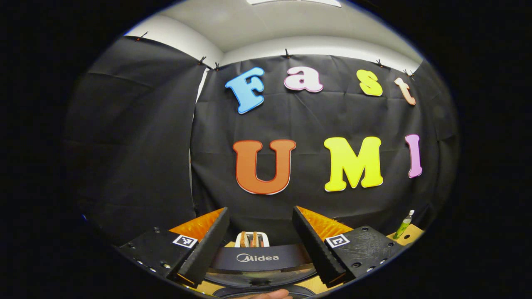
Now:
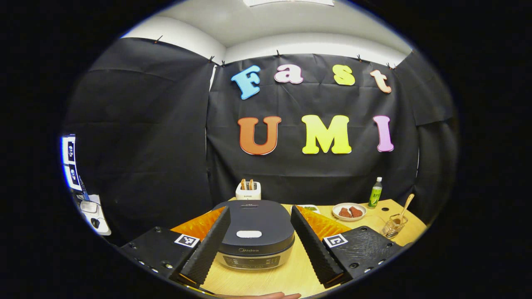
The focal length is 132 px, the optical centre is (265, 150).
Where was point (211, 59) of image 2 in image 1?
[202, 60]
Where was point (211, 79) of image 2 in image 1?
[200, 85]
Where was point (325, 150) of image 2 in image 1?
[353, 185]
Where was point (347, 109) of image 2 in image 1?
[378, 127]
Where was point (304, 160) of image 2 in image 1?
[325, 198]
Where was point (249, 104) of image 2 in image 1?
[249, 120]
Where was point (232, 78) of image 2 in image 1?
[227, 84]
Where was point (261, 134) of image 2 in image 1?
[266, 166]
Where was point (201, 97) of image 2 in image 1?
[185, 110]
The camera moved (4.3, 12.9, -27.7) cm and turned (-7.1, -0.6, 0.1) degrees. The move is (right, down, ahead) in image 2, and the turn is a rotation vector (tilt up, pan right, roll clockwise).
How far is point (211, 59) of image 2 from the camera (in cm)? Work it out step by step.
Match in image 1: (202, 60)
Lens distortion: too large to triangulate
Estimated depth: about 91.9 cm
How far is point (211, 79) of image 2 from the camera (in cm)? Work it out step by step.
Match in image 1: (200, 85)
Lens distortion: too large to triangulate
Estimated depth: about 99.6 cm
